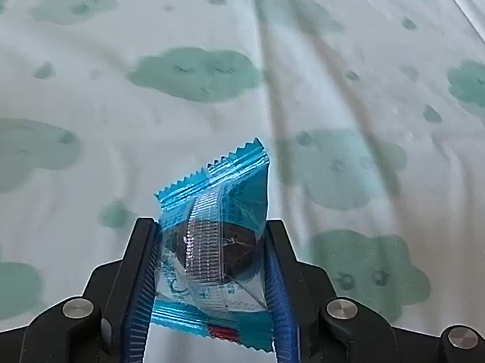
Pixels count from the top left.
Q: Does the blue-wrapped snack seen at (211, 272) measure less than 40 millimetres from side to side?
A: yes
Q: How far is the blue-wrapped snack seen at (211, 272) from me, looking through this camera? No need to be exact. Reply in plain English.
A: Seen from the camera, the blue-wrapped snack seen at (211, 272) lies at a depth of 10 centimetres.
